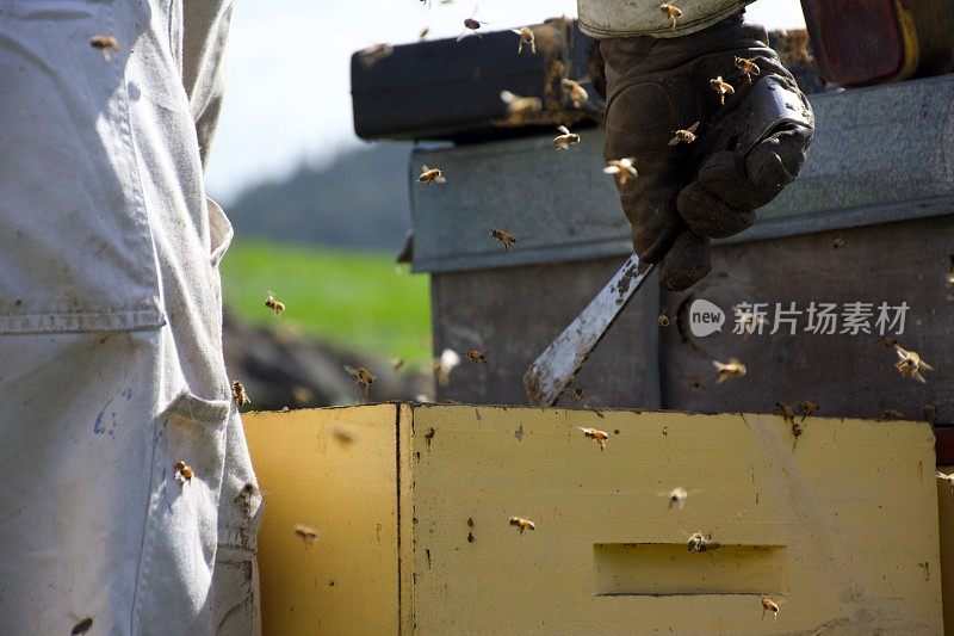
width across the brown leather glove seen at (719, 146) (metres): 0.17
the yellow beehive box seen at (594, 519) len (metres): 0.51
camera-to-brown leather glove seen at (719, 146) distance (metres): 1.64
